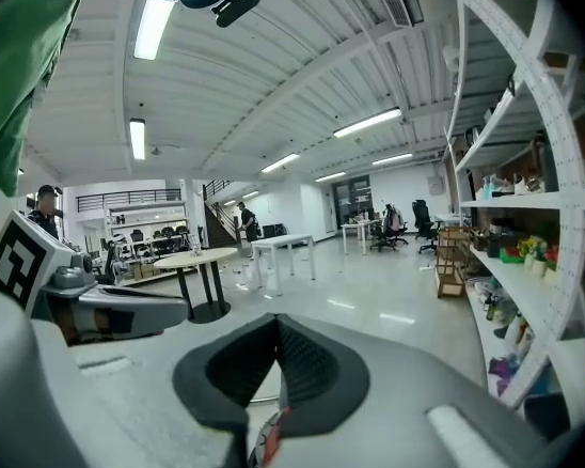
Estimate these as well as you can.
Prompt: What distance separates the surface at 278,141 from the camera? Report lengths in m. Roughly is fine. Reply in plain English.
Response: 3.3 m or so.

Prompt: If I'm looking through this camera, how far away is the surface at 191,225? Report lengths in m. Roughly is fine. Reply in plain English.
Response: Maybe 3.7 m.

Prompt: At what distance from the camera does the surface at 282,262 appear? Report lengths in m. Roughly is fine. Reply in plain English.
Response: 4.0 m from the camera.

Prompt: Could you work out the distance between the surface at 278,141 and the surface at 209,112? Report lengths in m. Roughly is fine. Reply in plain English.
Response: About 1.6 m apart.

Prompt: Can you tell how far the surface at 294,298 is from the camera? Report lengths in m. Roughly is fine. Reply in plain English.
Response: It's about 2.0 m away.

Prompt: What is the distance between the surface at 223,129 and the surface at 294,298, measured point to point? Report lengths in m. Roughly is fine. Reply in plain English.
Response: Best guess: 3.1 m.

